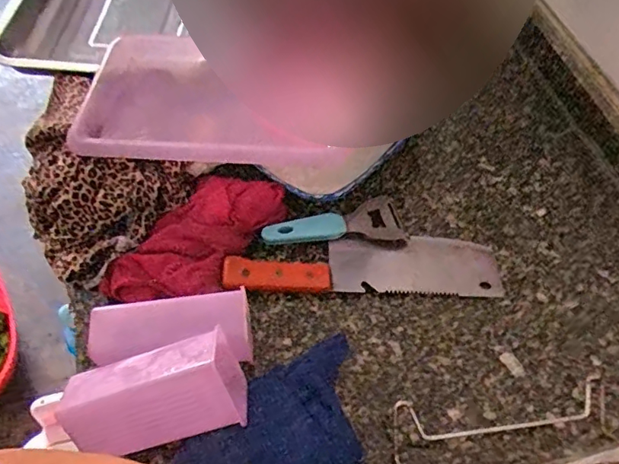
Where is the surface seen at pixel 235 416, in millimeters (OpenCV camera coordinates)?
(-55, 137, 381)

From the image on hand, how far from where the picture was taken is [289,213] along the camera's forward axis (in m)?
0.512

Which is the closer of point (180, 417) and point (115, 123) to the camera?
point (180, 417)

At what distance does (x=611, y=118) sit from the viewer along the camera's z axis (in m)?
0.566

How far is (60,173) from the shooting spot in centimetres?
49.6

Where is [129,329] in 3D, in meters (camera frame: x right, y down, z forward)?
(-0.142, 0.077, 0.406)

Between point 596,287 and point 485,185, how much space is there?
0.150 metres

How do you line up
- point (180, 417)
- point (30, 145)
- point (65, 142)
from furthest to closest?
1. point (30, 145)
2. point (65, 142)
3. point (180, 417)

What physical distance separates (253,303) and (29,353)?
36.82 inches

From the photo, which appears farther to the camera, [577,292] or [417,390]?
[577,292]

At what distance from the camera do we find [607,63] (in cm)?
72.2

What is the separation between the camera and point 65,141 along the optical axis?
1.653 feet

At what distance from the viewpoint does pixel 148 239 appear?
0.476 meters

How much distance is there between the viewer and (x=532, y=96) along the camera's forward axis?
2.063 feet

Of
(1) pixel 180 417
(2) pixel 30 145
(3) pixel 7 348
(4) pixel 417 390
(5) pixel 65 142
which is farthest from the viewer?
(3) pixel 7 348

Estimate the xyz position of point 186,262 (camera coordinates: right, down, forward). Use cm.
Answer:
(-11.4, 2.8, 47.7)

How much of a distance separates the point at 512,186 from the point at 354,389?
28.9cm

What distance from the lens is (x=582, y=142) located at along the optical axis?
1.949ft

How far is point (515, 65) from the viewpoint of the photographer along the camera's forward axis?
643mm

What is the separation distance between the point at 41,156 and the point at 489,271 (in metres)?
0.469

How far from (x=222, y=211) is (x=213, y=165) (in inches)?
2.18

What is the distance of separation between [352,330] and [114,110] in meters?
0.359

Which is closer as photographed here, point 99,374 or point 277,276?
point 99,374
